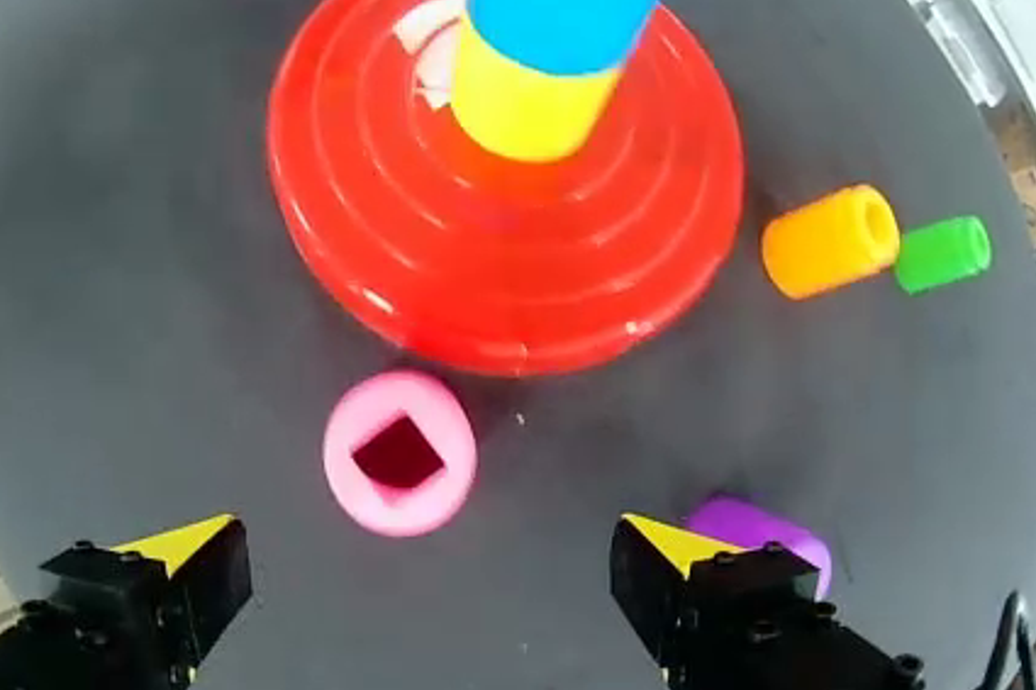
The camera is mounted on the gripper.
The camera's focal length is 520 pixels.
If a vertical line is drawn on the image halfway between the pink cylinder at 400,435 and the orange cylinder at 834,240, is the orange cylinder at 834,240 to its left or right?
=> right
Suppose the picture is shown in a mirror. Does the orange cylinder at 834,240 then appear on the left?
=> yes
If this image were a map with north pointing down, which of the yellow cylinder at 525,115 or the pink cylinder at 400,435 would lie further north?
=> the pink cylinder
